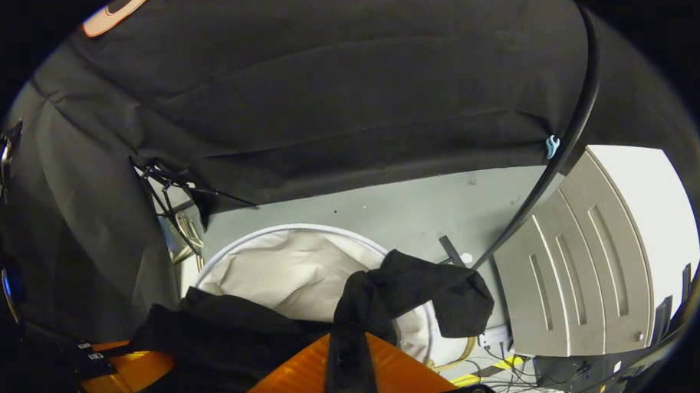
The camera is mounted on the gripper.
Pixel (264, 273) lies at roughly 15.7 in from the camera.
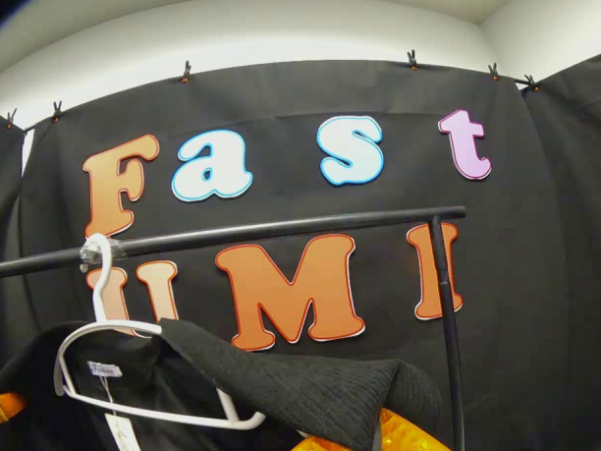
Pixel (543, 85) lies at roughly 39.9 in from the camera.
